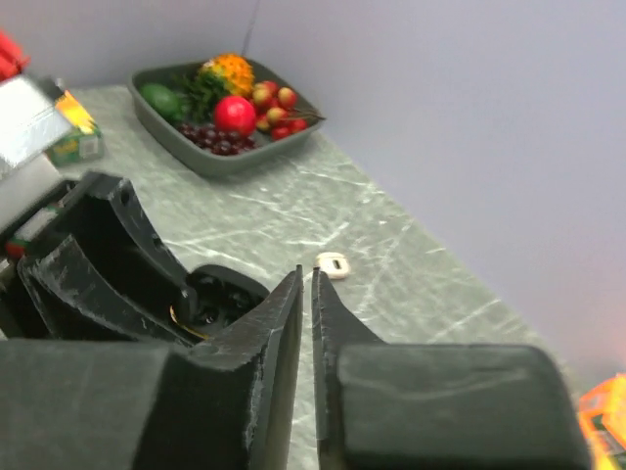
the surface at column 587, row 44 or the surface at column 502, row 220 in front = the surface at column 587, row 44
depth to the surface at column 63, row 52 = 63.9 cm
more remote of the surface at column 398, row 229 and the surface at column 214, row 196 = the surface at column 398, row 229
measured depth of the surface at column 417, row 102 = 74.8 cm
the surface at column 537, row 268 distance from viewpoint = 72.6 cm
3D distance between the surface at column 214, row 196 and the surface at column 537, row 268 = 60.8 cm
